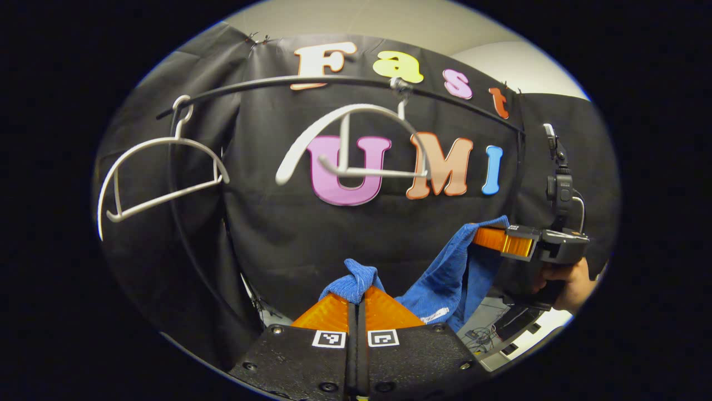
Could you estimate how far the surface at (319,280) is from the camera? No need to be exact.
Along the camera's viewing axis, the surface at (319,280) is 72cm out.
please estimate depth for the surface at (386,186)
No need to be exact.
The camera's distance to the surface at (386,186) comes out to 66cm.
what depth is the surface at (404,208) at
No need to be exact.
The distance between the lens and the surface at (404,208) is 69cm.
Relative to the camera, is the surface at (392,328) farther off than the surface at (453,148)? True or false?
false
